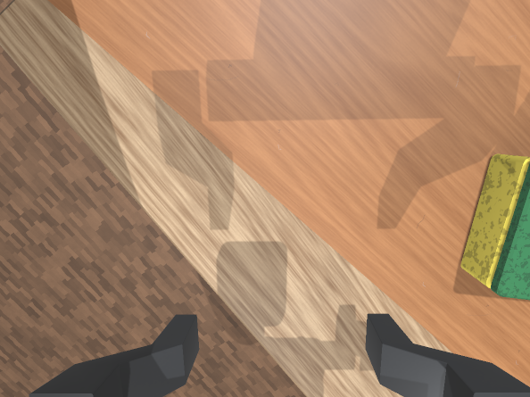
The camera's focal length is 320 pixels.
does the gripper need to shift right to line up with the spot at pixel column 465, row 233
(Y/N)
Y
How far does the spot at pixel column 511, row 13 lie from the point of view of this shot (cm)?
13.2 centimeters
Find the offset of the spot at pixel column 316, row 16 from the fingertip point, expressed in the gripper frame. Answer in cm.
right 1.4 centimeters / up 12.2 centimeters / forward 3.7 centimeters
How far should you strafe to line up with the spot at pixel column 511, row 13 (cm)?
right 9.4 centimeters
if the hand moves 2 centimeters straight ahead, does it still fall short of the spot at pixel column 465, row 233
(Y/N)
Y
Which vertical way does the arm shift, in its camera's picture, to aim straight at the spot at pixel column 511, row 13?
up
